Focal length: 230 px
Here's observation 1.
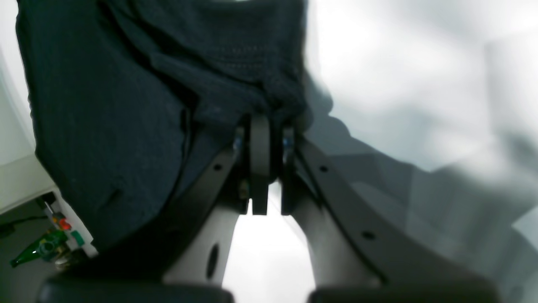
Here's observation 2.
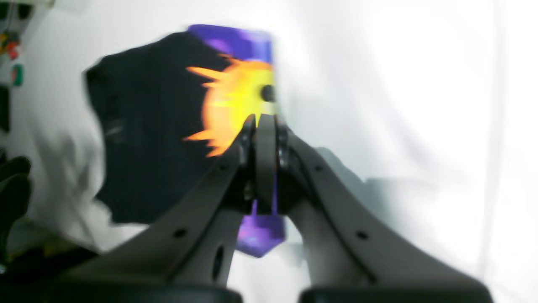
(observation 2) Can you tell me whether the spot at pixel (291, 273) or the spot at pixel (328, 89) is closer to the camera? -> The spot at pixel (328, 89).
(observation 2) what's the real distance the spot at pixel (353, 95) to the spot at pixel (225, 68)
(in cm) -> ~11.3 cm.
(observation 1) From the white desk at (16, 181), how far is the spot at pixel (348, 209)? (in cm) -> ~77.2 cm.
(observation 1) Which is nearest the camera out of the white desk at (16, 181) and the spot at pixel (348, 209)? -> The spot at pixel (348, 209).
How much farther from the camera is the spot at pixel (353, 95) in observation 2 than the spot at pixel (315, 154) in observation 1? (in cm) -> 8.2 cm.
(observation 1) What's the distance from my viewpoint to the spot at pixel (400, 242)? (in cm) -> ~5.6 cm.
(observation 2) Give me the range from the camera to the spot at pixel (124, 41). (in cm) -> ~32.1 cm.
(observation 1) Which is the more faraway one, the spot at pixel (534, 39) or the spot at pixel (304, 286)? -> The spot at pixel (304, 286).
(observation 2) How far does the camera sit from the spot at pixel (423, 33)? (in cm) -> ~14.9 cm.
